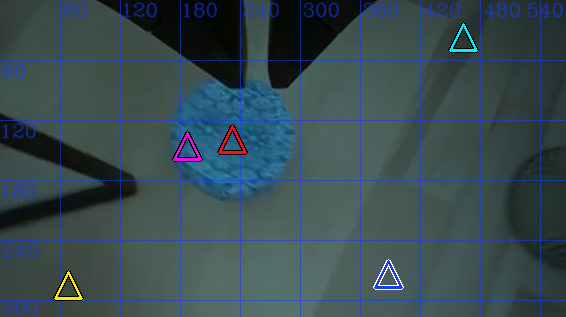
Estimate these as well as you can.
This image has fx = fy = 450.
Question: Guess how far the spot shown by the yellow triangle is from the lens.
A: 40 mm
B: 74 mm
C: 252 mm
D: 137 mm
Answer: C: 252 mm

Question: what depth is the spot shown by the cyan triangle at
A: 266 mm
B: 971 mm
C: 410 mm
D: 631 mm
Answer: A: 266 mm

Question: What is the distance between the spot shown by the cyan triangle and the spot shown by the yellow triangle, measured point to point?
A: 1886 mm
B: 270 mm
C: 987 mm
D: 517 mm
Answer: B: 270 mm

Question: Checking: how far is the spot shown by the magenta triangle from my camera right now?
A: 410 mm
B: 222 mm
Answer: B: 222 mm

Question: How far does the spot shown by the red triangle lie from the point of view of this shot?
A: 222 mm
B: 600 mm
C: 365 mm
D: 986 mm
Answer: A: 222 mm

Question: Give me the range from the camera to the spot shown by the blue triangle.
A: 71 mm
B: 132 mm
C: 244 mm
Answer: C: 244 mm

